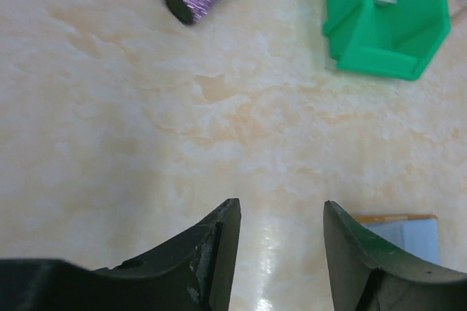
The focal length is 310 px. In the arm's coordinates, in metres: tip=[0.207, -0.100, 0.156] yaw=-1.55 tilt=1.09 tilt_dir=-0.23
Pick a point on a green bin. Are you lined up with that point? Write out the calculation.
Green bin: pixel (385, 38)
Spot straight below the gripper: (211, 214)
Offset right in the image ~ 0.218 m
Offset up in the image ~ 0.231 m
Image right, in the arm's axes = (cos(yaw), sin(yaw)) = (cos(-1.55), sin(-1.55)) = (0.021, -1.000)
Image up, in the arm's axes = (-sin(yaw), cos(yaw)) = (1.000, 0.021)
Move = offset right * image right + offset up * image up = 0.218 * (0.021, -1.000) + 0.231 * (1.000, 0.021) = (0.236, -0.213) m
New position = tip + move = (0.207, -0.100) + (0.236, -0.213) = (0.443, -0.313) m
Distance to move = sqrt(0.236**2 + (-0.213)**2) = 0.318 m
Lined up (within 0.02 m)? 0.318 >= 0.02, so no
